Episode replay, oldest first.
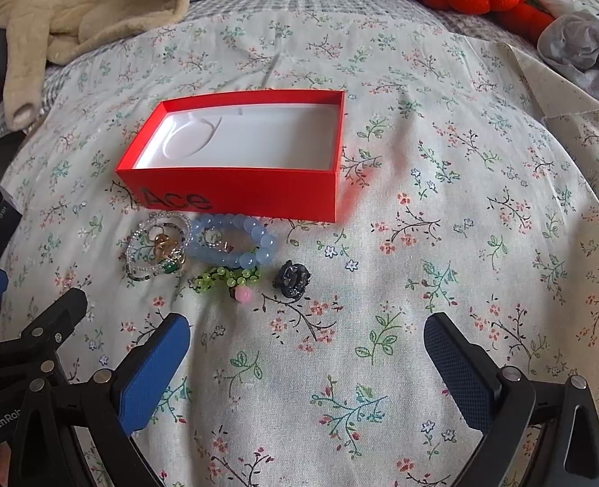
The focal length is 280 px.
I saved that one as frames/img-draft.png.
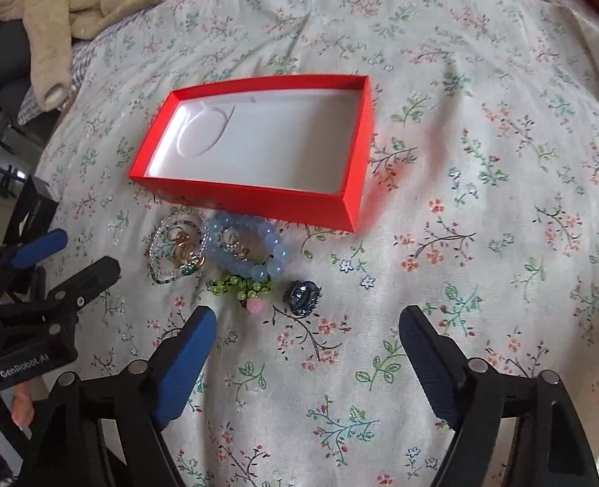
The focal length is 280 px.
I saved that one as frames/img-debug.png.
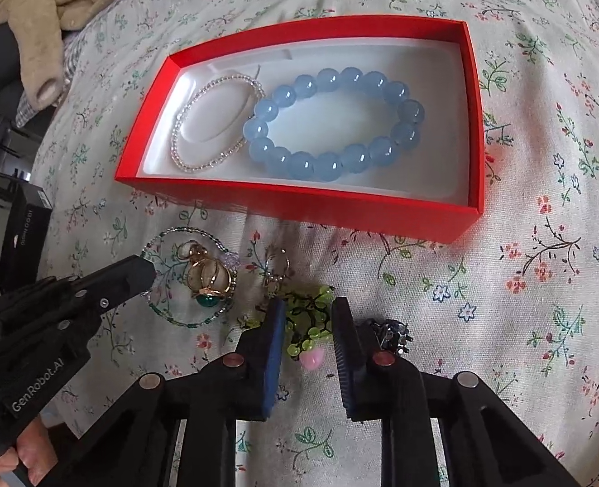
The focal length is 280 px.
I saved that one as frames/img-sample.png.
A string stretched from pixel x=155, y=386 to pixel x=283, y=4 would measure 29.3 centimetres.
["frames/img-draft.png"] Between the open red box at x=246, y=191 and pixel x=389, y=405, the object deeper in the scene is the open red box at x=246, y=191.
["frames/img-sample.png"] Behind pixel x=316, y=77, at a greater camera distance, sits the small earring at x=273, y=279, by 3.5 centimetres.
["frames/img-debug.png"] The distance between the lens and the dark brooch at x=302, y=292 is 17.7 centimetres.
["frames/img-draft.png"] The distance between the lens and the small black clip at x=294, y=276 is 18.2 centimetres.
